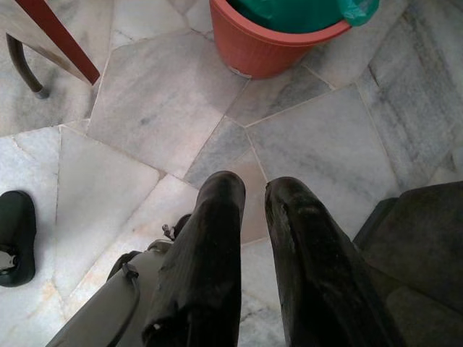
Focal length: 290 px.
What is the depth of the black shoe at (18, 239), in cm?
58.6
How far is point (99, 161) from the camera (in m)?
0.619
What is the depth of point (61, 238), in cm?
61.1
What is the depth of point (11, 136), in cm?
60.4
